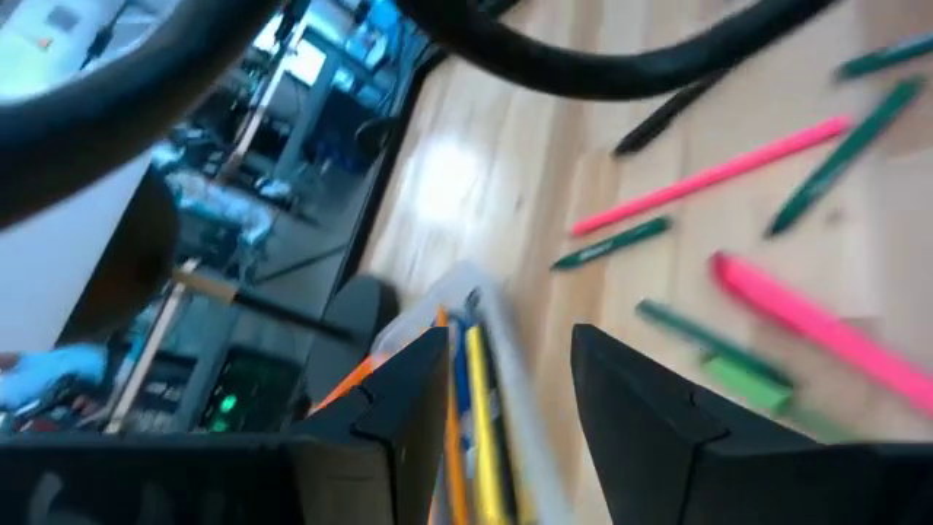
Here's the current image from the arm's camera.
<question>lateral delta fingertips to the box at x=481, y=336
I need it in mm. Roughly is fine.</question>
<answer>left: 2 mm</answer>
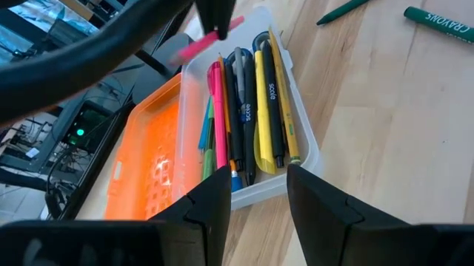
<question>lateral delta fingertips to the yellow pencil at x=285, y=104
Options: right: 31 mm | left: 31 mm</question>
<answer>right: 31 mm</answer>
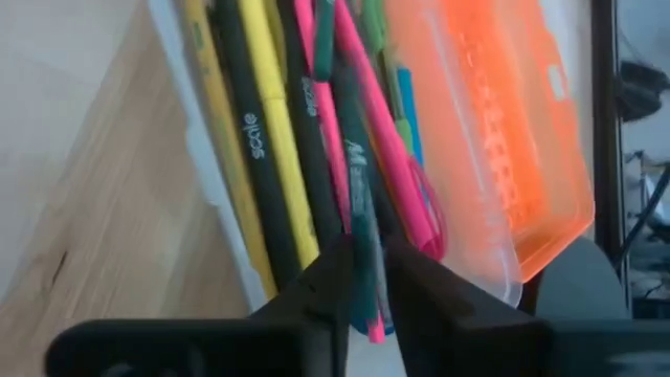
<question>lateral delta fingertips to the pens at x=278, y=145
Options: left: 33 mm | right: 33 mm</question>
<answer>left: 33 mm</answer>
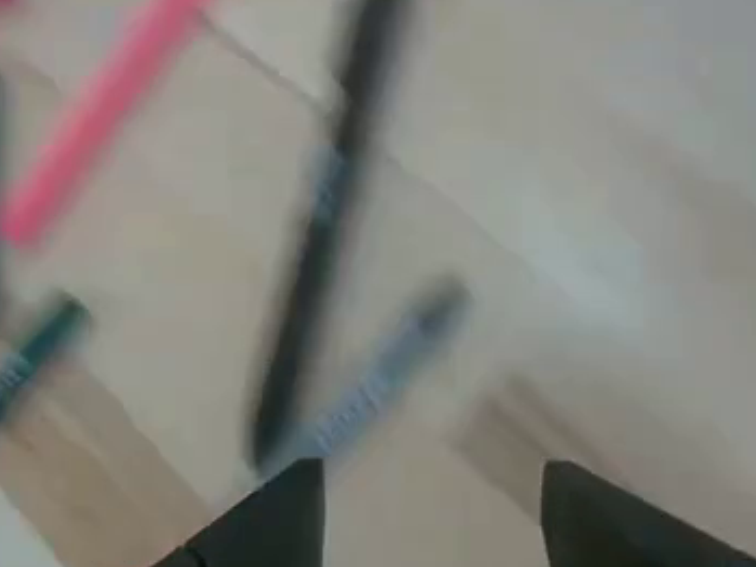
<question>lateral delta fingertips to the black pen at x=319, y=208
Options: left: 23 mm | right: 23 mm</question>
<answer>left: 23 mm</answer>
